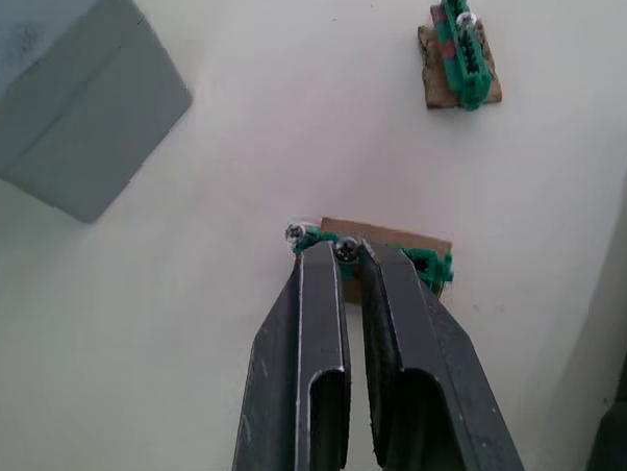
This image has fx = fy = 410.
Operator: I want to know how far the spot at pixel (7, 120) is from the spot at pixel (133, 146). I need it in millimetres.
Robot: Approximately 48 millimetres.
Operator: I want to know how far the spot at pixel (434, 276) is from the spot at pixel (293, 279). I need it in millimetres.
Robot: Approximately 57 millimetres.
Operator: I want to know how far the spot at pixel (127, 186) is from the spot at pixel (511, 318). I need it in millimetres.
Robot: Approximately 159 millimetres.
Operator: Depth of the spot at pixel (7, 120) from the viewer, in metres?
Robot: Approximately 0.121 metres.
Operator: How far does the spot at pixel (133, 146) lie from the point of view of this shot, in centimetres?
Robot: Approximately 16.5 centimetres.
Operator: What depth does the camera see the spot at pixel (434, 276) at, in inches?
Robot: Approximately 4.7 inches.
